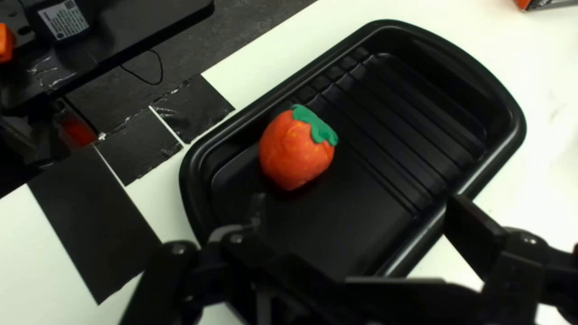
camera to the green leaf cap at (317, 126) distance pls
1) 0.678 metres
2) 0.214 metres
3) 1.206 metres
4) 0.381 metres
2) 0.214 metres
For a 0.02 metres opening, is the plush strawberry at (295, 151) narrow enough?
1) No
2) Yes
1) No
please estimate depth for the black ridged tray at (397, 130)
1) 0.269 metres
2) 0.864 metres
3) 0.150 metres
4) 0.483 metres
1) 0.269 metres
